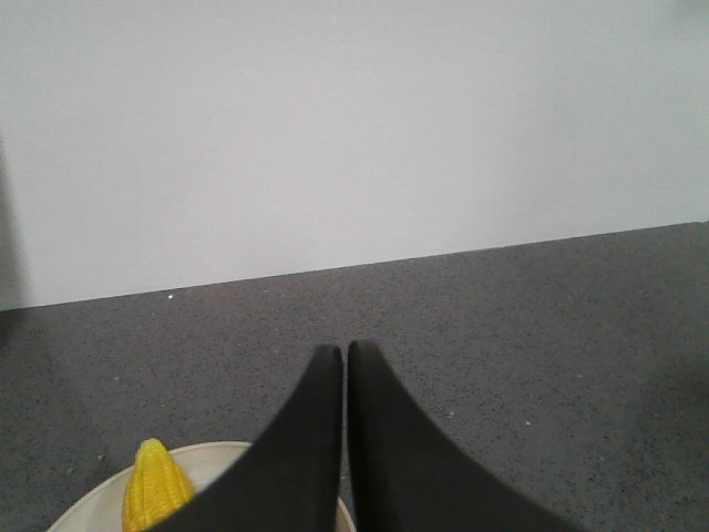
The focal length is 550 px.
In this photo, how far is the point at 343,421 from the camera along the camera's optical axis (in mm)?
191

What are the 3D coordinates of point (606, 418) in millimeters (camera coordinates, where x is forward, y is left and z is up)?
(416, -201, -131)

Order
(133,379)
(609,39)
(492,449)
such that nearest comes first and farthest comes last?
(492,449), (133,379), (609,39)

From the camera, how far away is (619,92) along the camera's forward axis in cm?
63.1

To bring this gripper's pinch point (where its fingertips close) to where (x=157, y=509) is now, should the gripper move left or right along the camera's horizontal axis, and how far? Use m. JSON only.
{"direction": "left", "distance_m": 0.107}

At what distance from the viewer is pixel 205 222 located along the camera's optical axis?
627 millimetres

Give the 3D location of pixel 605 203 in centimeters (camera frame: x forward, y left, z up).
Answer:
(69.1, -33.3, 5.2)

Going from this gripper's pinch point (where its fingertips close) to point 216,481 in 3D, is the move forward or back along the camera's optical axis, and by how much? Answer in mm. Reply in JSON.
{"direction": "back", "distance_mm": 53}

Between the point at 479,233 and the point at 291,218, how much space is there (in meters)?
0.235

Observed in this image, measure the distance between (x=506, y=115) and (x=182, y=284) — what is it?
16.79 inches

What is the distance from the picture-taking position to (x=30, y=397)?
0.498 metres

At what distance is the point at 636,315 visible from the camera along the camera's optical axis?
0.537 meters

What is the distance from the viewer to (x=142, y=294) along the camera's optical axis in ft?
2.069

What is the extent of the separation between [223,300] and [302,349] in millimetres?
132

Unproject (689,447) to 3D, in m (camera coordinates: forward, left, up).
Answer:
(0.386, -0.246, -0.142)

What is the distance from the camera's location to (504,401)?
0.437 meters

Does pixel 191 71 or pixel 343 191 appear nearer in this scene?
pixel 191 71

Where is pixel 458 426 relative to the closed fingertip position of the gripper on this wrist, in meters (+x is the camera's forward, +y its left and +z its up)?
(0.296, -0.089, -0.108)

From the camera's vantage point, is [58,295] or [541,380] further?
[58,295]

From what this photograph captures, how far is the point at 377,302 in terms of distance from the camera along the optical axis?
0.579 meters

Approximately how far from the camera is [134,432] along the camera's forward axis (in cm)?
43.7

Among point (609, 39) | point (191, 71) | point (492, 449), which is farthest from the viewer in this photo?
point (609, 39)

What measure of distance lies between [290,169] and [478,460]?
363 millimetres

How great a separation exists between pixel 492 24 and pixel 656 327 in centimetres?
34.5

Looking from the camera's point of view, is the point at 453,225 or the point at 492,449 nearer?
the point at 492,449

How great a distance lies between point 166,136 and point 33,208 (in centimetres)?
16.6

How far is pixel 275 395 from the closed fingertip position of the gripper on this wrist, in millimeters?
357
